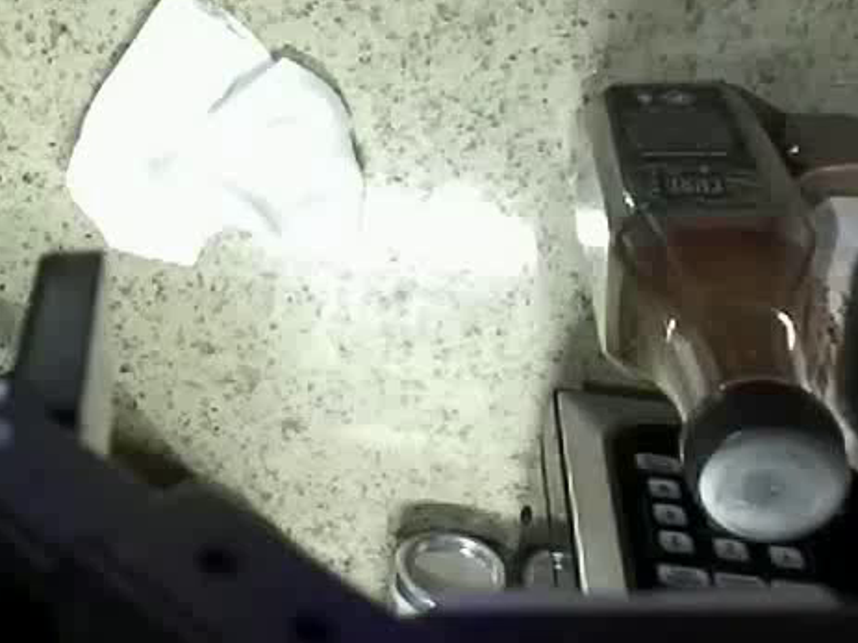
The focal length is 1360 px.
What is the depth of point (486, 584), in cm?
61.4
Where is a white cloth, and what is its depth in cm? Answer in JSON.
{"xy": [217, 132], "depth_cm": 56.0}
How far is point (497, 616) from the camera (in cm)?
9.7
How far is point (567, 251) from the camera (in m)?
0.569
